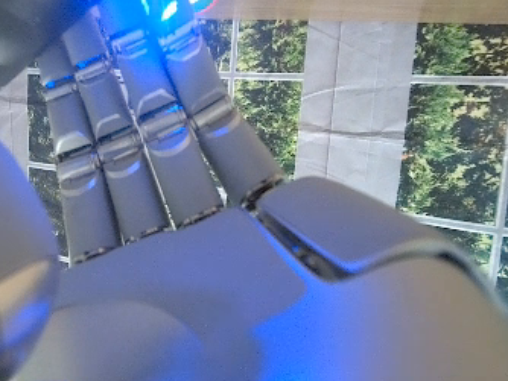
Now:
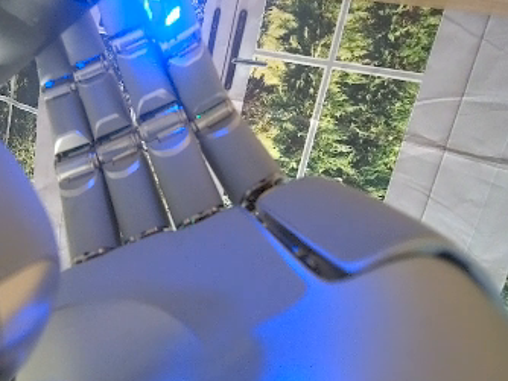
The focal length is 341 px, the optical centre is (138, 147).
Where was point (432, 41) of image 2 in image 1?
[305, 47]
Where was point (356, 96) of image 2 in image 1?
[257, 99]
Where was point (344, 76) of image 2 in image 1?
[245, 84]
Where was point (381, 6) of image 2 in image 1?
[262, 23]
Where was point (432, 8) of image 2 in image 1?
[300, 20]
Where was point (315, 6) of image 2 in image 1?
[212, 29]
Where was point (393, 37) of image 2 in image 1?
[276, 46]
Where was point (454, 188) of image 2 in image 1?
[342, 163]
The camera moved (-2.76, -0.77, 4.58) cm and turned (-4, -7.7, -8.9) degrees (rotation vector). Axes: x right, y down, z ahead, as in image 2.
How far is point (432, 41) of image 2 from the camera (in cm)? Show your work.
In image 1: (305, 47)
Lens distortion: small, but non-square pixels can throw off triangulation
Estimated depth ≈ 45.5 cm
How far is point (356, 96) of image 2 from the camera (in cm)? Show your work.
In image 1: (257, 99)
Lens distortion: small
With the camera's turn undone = (257, 99) rotated by (4, 7.7, 8.9) degrees = (321, 95)
Shift in x = 321 - 356 = -35 px
Pixels from centre = 321 - 138 = 183 px
Depth = (focal length * move right - pixels from centre * move ahead) / shift = (341 * (-2.76) - 183 * 4.58) / (-35) = (-941.16 - 838.14) / (-35) = -1779.3 / (-35) = 50.8 cm
